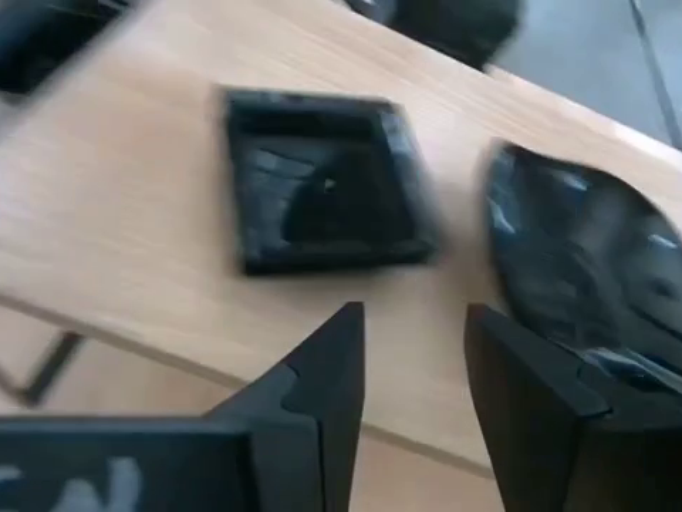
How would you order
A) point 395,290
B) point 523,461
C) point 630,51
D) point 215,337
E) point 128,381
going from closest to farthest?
1. point 523,461
2. point 215,337
3. point 395,290
4. point 128,381
5. point 630,51

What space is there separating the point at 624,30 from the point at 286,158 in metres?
3.229

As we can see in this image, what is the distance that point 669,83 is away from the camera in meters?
2.411

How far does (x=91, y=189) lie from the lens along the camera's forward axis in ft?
0.476

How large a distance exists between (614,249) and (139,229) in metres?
0.157

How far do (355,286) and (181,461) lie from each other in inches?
4.71

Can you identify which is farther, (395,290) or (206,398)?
(206,398)

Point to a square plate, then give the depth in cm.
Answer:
[321, 177], 15.2 cm

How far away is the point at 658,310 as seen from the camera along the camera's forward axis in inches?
5.80

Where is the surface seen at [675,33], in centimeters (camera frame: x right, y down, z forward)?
(210.4, -139.8, 276.8)

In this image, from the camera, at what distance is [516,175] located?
0.542 feet

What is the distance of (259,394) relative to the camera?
0.214ft

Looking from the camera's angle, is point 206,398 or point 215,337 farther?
point 206,398

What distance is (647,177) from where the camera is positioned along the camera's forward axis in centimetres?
23.8

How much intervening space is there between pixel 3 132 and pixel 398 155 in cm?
12.3

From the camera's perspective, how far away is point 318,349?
8.0 centimetres

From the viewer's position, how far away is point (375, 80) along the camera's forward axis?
0.701ft

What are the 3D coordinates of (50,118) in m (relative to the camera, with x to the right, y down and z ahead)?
(-0.093, -0.044, 0.154)

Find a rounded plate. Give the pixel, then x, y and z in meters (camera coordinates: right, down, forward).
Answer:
(605, 290), at (0.087, 0.011, 0.147)
